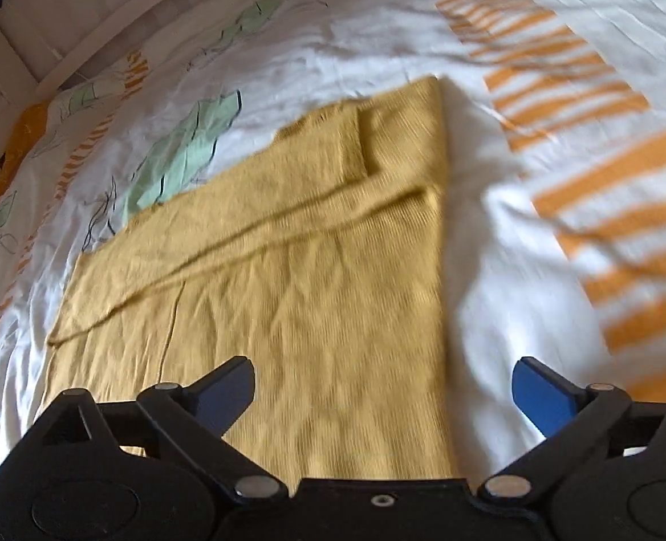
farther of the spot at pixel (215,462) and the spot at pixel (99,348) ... spot at pixel (99,348)
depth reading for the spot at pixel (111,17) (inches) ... 39.2
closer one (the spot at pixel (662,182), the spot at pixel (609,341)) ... spot at pixel (609,341)
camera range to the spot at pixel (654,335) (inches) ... 5.0
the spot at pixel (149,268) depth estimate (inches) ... 13.5
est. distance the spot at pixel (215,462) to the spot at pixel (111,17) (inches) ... 54.8
